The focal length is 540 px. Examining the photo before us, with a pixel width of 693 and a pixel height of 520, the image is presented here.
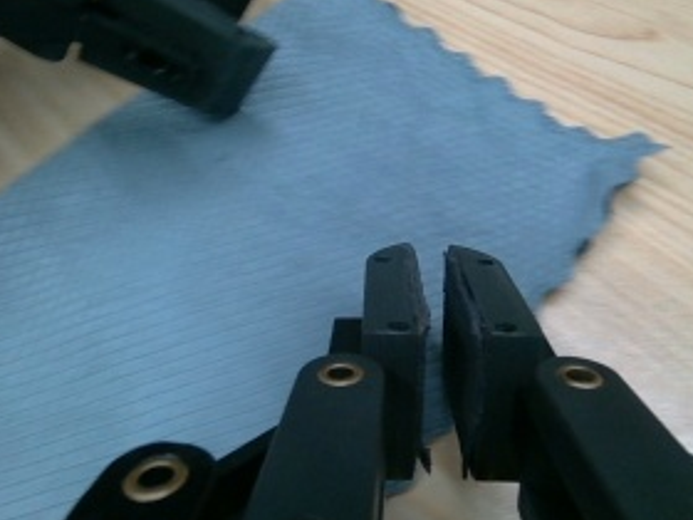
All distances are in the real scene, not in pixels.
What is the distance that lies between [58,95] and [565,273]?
0.510ft

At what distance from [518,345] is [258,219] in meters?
0.08

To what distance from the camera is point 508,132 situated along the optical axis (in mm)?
144

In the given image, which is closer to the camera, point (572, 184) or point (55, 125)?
point (572, 184)

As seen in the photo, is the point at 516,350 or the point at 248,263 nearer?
the point at 516,350

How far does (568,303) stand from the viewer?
0.12m

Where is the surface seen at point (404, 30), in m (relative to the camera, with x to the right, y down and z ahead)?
(0.019, -0.072, 0.170)

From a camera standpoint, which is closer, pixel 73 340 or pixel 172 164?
pixel 73 340

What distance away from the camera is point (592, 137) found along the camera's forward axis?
140 mm

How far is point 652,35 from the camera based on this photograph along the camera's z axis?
0.16 m

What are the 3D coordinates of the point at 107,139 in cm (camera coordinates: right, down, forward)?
(-6.5, -3.3, 15.4)

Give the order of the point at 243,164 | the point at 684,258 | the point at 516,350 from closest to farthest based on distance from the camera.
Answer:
the point at 516,350 → the point at 684,258 → the point at 243,164

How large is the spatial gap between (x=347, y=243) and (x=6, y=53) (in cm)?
13.8

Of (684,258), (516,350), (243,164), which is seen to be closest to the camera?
(516,350)

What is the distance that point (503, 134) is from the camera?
5.66 inches

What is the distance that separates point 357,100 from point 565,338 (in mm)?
88

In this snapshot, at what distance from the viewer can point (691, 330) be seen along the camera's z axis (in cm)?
11.0

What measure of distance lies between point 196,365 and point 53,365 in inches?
1.26

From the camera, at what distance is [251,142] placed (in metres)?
0.15

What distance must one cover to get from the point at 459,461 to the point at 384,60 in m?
0.12

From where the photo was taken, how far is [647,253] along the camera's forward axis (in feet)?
0.40

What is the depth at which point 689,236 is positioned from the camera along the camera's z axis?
12.2 centimetres

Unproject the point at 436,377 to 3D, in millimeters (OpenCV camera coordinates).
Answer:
(17, 22, 98)
